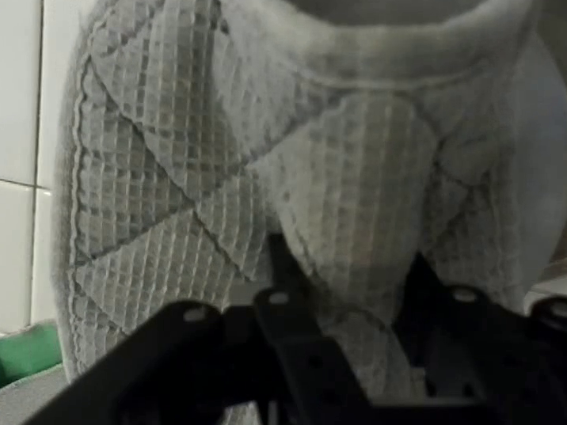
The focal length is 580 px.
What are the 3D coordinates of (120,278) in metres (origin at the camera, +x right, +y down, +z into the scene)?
(-0.050, 0.020, 0.176)

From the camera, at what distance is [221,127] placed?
14.8cm

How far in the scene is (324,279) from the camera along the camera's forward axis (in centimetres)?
14.4

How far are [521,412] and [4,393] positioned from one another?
0.351m

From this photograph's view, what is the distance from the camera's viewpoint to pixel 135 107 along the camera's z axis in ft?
0.477

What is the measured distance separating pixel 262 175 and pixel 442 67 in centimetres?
5.4

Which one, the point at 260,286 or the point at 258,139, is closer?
the point at 258,139

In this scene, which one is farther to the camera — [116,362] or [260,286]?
[260,286]

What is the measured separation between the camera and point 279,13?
0.374 feet

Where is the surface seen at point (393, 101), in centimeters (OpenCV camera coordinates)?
(2.1, -2.1, 11.3)

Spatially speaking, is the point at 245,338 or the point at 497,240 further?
the point at 497,240

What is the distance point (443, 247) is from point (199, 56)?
0.263 feet

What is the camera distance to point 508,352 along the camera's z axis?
10.3 cm

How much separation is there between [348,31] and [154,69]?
54 mm

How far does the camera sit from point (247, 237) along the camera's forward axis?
162mm

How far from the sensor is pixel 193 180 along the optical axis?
15.7 cm

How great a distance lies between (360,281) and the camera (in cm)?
14.1

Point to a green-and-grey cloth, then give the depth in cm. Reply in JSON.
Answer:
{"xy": [20, 359], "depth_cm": 36.4}

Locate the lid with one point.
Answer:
(546, 158)
